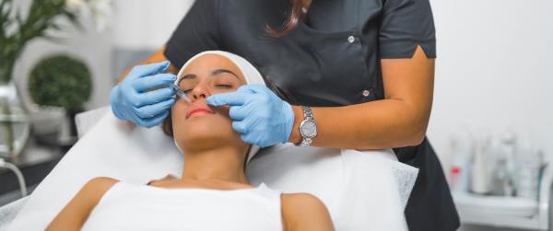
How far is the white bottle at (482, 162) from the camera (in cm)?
217.0
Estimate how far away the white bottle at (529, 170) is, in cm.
211.1
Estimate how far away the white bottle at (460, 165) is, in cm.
221.5
